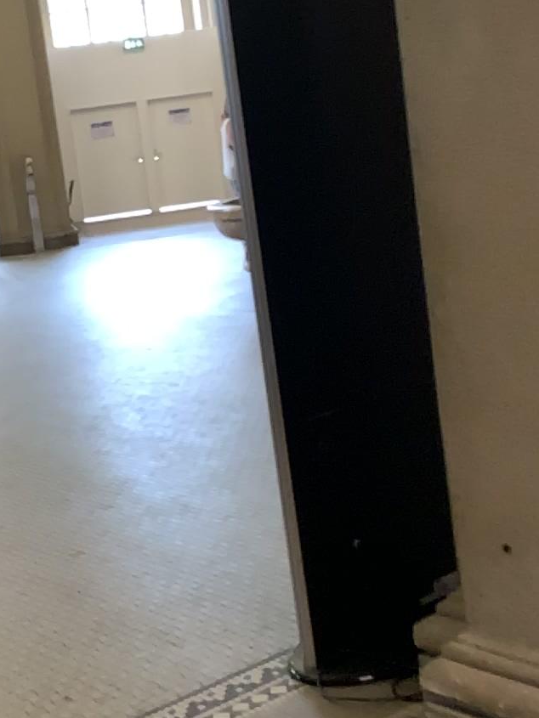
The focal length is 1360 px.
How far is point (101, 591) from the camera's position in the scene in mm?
4399

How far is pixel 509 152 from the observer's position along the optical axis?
2.67m

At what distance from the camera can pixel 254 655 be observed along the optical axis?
3792mm

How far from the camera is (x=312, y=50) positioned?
3396 millimetres

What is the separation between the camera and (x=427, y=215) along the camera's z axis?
112 inches

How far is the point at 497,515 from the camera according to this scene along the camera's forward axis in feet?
9.55

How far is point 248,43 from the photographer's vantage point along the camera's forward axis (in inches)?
131

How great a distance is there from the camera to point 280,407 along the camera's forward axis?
3422mm
